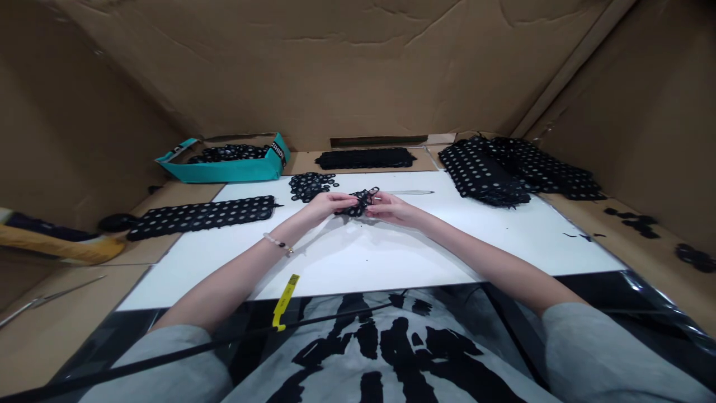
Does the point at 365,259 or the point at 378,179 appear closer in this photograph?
the point at 365,259

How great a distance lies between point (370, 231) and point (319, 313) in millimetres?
237

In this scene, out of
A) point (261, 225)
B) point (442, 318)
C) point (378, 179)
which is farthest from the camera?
point (378, 179)

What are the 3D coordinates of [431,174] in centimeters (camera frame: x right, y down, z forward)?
(20.9, -10.2, 56.0)

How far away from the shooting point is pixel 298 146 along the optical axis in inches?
25.53

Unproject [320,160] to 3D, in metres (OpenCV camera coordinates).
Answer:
(-0.144, -0.168, 0.592)

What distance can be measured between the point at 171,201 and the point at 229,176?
153 mm

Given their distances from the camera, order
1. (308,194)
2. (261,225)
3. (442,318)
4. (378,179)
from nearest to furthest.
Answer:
(442,318)
(261,225)
(308,194)
(378,179)

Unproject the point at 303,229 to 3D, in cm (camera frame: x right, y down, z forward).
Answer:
(-10.7, 7.0, 31.8)

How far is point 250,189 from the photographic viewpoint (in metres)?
0.513

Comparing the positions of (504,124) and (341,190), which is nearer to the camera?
(341,190)

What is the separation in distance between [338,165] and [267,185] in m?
0.226

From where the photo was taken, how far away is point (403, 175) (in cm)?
55.5

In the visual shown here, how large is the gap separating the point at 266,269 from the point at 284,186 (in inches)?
12.27

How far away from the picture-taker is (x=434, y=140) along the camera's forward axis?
2.361 ft

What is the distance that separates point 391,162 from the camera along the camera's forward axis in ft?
1.885

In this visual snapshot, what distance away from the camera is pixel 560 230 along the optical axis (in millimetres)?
387

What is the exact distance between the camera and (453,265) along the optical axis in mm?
325

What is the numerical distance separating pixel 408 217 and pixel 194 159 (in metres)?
0.673

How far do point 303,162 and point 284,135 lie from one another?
0.144 metres

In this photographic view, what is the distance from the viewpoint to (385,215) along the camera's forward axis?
1.260 ft

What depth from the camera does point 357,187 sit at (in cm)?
51.0
